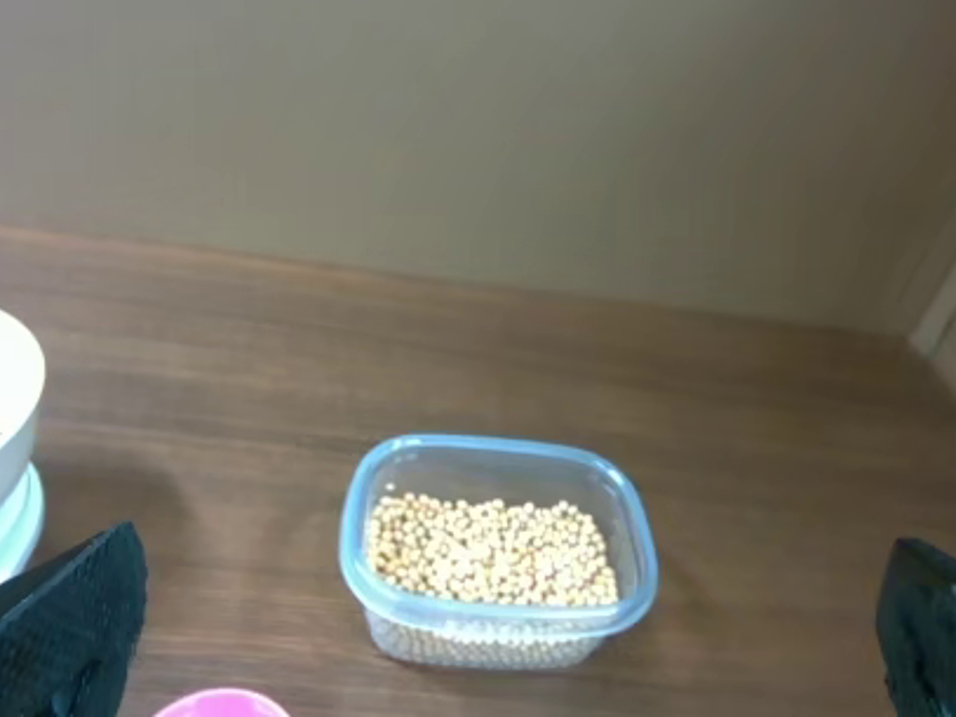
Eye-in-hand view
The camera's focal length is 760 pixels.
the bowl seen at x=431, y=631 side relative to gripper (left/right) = left
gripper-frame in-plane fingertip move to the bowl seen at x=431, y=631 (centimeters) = left: 3.9 / down: 21.6
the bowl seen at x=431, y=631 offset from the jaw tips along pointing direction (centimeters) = 18.2
